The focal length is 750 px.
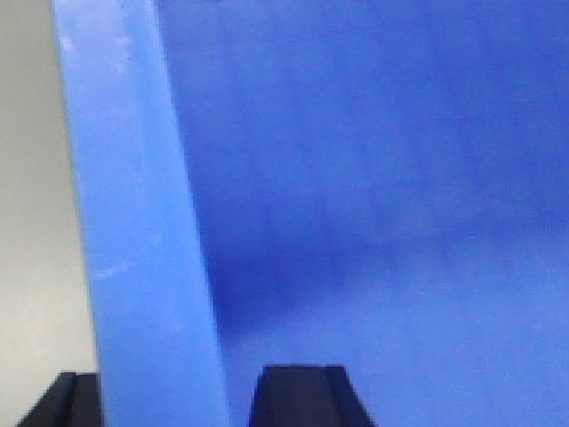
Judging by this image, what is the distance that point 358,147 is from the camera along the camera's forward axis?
0.29 m

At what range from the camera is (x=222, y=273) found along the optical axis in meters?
0.27

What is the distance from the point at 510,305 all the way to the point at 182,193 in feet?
0.63

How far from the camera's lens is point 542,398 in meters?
0.27

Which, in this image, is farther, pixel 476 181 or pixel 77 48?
pixel 476 181

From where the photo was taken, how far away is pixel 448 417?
260 mm

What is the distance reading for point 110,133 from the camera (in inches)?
4.55

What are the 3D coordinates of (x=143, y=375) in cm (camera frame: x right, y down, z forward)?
(-1.8, 2.1, 9.6)

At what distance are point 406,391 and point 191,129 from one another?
0.390 ft

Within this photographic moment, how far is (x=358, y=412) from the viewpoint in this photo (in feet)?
0.33

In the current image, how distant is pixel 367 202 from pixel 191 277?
183mm

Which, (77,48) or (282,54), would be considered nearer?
(77,48)

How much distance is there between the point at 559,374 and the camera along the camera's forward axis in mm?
273

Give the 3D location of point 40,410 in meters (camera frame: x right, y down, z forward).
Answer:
(-0.032, 0.026, 0.097)

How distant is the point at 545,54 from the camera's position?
0.32 m

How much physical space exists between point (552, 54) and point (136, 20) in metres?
0.23

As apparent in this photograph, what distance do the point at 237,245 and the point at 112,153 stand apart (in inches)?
6.14

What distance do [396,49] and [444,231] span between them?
76mm

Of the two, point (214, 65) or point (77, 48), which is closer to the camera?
point (77, 48)

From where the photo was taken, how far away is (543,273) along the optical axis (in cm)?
28.5

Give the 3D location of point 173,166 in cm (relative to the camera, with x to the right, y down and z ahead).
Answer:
(-1.7, -0.7, 11.6)
